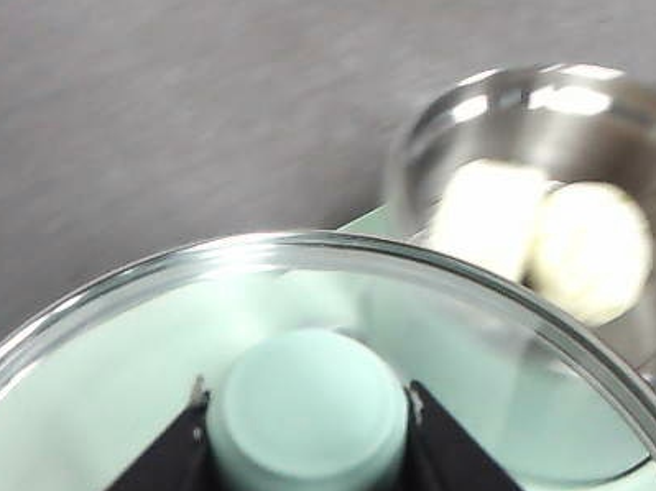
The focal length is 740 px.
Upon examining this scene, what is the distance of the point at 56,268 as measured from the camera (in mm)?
417

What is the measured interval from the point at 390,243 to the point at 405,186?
0.348ft

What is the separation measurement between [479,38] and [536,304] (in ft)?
1.44

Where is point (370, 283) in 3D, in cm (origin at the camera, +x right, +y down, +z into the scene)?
(1.1, 1.0, 18.9)

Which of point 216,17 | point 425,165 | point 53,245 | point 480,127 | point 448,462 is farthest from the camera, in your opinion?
point 216,17

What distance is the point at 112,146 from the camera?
477mm

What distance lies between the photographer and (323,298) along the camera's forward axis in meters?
0.19

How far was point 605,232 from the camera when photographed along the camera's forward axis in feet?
0.96

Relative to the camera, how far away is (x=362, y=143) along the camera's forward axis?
49.7cm

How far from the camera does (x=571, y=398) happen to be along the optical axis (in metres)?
0.18

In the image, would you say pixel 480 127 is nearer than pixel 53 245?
Yes

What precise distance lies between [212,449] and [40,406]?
79 millimetres

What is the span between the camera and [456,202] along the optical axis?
30.5cm

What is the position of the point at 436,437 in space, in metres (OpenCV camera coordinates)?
(0.014, 0.026, 0.100)

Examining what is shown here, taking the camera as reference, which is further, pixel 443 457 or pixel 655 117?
pixel 655 117

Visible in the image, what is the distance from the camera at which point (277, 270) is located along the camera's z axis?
0.19 meters

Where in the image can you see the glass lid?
(101, 381)

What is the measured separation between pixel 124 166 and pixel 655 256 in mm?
308
